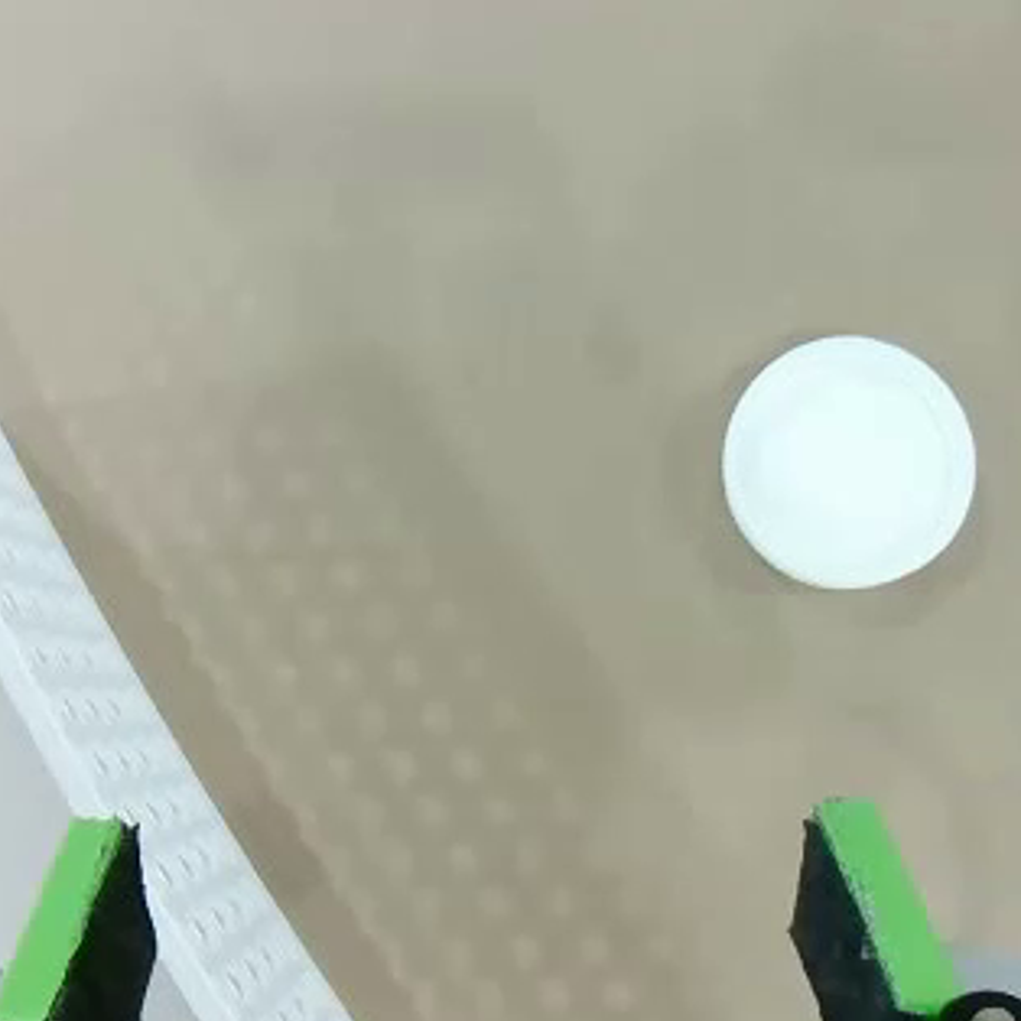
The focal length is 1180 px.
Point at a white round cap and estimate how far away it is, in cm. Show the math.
Pixel: (850, 450)
Edges: (848, 336), (848, 586)
Size in pixels = 586 - 336 = 250 px
Real size ≈ 5.4 cm
Depth = focal length × real size / size in pixels = 1180 × 5.4 / 250 = 25.5 cm
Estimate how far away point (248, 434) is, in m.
0.263
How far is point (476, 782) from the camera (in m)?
0.249
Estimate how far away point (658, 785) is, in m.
0.245
